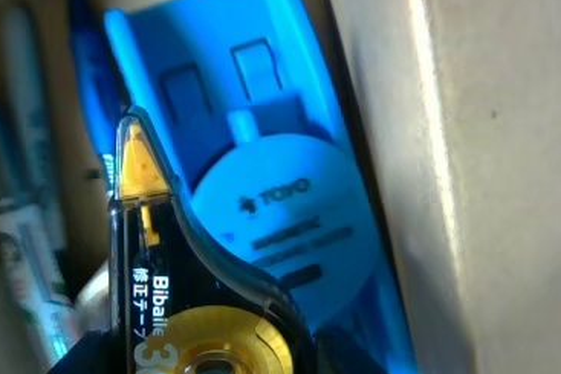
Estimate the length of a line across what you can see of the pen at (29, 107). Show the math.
Real span ≈ 8.3 cm
Edges: (13, 5), (51, 248)
Apparent span = √((51 - 13)² + (248 - 5)²) = 246 px
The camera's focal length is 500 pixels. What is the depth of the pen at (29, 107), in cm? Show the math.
Depth = focal length · real span / apparent span = 500 · 8.3 / 246 = 16.9 cm
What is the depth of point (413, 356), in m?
0.147
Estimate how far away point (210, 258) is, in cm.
8.4
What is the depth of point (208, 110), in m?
0.140
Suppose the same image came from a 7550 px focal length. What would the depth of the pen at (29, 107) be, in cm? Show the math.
Depth = focal length · real span / apparent span = 7550 · 8.3 / 246 = 254.7 cm
